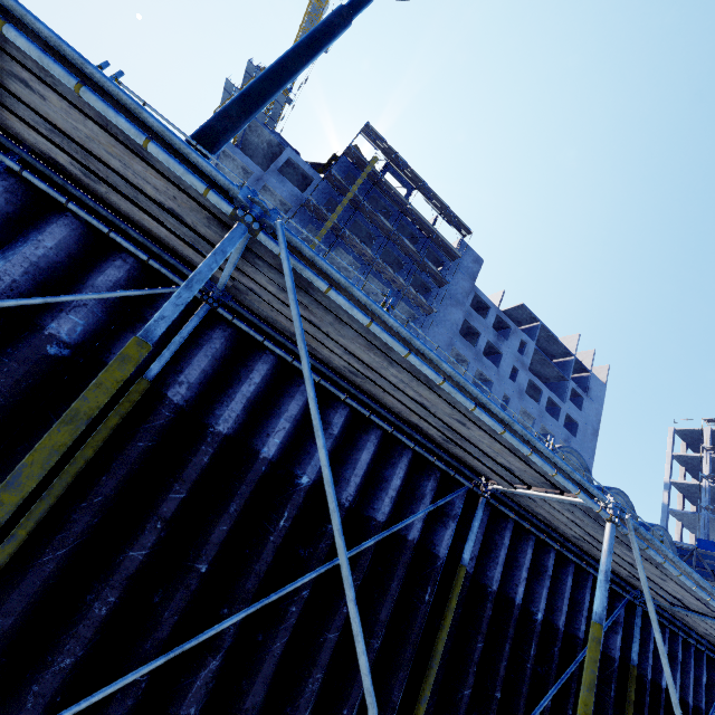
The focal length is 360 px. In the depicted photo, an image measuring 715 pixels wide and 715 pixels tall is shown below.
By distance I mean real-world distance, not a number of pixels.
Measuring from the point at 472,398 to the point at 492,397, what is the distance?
39818mm

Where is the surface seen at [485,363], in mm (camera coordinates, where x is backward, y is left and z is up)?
(-40312, -14424, -693)

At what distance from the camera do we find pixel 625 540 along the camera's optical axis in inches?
161

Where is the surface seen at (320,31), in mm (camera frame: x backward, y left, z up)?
(-5711, 598, 5202)

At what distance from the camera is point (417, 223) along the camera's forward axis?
38000mm

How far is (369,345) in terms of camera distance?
2967 mm

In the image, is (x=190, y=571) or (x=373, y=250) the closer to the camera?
(x=190, y=571)

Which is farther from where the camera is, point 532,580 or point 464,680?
point 532,580

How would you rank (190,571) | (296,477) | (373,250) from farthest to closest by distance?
1. (373,250)
2. (296,477)
3. (190,571)

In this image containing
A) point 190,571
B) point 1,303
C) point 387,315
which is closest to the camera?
point 387,315

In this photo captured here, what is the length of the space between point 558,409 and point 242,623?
51.5 meters

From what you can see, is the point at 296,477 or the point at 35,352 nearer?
the point at 35,352

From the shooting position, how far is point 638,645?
5.63m

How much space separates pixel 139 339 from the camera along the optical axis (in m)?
1.66

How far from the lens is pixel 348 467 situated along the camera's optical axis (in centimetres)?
393

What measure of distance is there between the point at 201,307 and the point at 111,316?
0.75 metres

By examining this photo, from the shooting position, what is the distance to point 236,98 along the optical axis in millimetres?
4785

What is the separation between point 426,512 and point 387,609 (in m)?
1.07

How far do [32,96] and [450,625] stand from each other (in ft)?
19.7

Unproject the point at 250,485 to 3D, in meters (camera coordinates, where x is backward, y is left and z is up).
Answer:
(-3.34, 1.00, -1.20)

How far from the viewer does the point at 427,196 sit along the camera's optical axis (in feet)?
129

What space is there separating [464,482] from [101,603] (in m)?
3.72

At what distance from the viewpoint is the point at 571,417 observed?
46.8 metres
